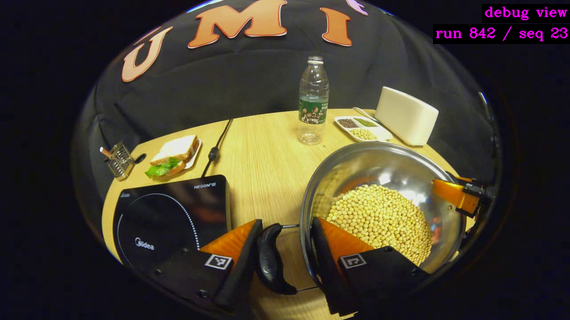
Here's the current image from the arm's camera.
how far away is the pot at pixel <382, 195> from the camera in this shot 18.4 centimetres or so.
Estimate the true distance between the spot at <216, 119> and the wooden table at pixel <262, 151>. My estimate is 26.9 centimetres.
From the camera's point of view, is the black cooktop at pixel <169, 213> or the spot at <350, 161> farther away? Probably the spot at <350, 161>.
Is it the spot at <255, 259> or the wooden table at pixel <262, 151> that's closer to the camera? The spot at <255, 259>, by the look of it.
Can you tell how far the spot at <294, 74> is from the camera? Its depth is about 37.7 centimetres.
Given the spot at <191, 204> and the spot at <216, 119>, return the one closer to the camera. That would be the spot at <191, 204>.
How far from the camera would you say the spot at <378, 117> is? Estimated at 40.2 centimetres.
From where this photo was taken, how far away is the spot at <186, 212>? 13.2 centimetres or so.
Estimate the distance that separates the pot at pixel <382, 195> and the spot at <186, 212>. They're about 28.4 centimetres apart.
